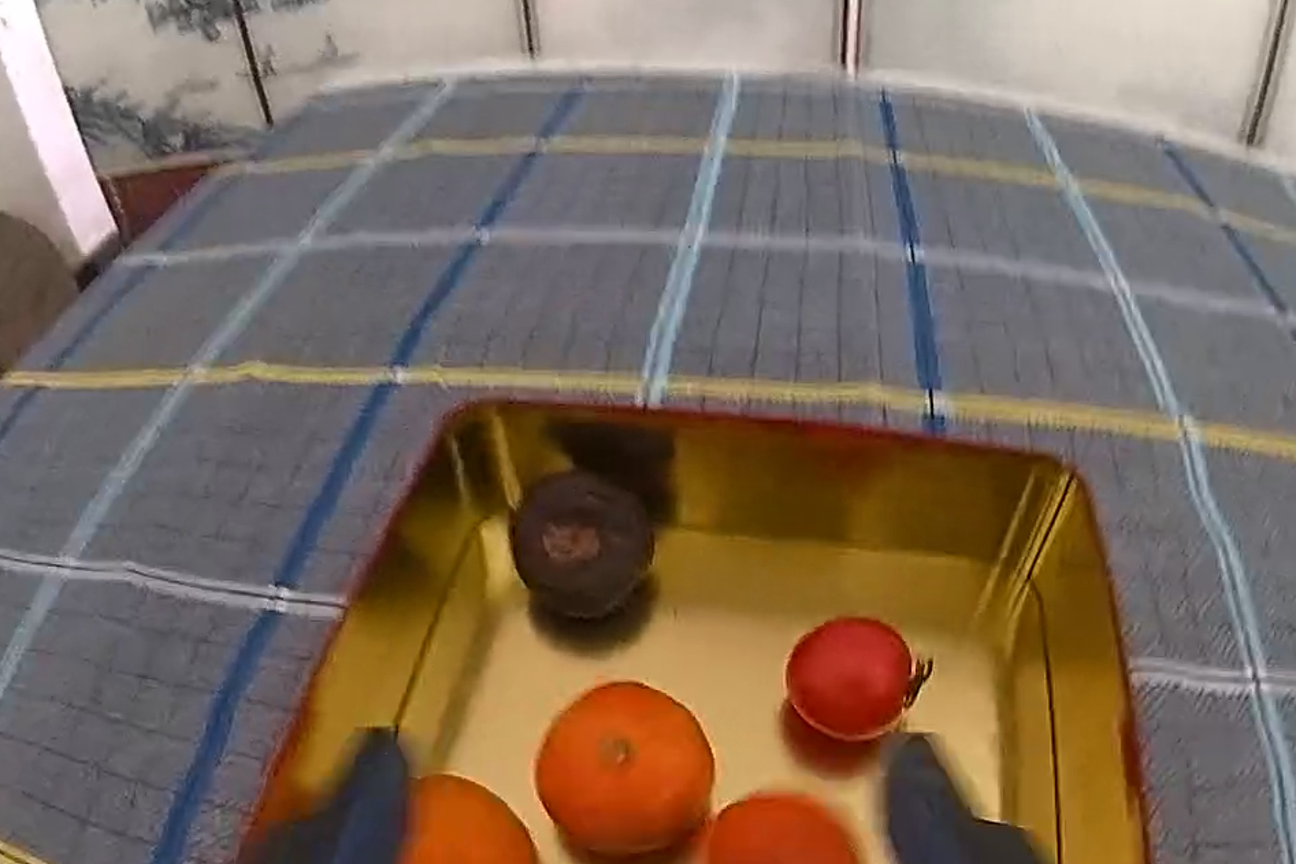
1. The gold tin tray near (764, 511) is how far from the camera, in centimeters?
24.6 cm
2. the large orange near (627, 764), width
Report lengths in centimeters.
4.0 cm
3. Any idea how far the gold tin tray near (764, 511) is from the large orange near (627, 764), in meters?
0.096 m
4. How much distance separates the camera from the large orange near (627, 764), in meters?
0.178 m
